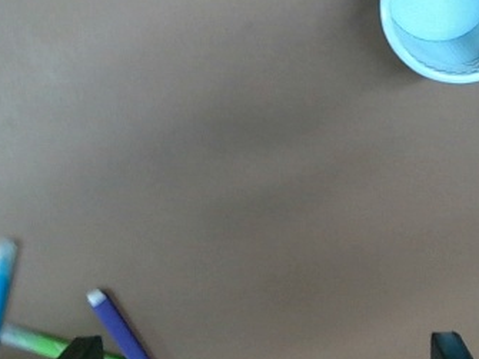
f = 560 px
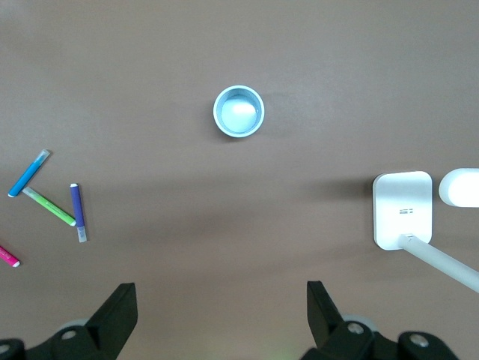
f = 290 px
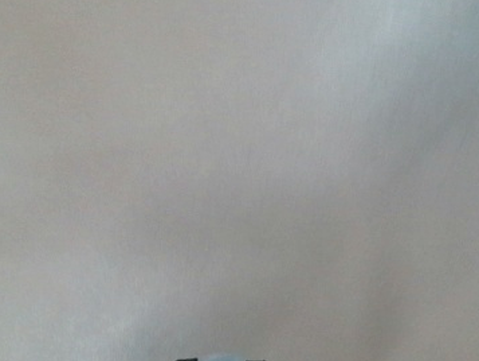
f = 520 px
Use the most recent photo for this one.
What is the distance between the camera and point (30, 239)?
33.7 cm
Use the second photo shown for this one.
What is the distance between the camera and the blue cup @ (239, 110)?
59.6 cm
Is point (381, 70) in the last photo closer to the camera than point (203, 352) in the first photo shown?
yes
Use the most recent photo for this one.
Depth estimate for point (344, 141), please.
30.9 cm
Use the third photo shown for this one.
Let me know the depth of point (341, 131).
30.9 cm
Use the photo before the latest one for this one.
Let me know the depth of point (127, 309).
13.8 cm
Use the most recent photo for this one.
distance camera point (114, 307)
33.4 cm
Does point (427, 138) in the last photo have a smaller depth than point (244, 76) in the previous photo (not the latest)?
yes
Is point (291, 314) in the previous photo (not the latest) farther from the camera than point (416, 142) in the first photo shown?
yes
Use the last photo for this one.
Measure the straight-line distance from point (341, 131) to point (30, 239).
20.9 cm
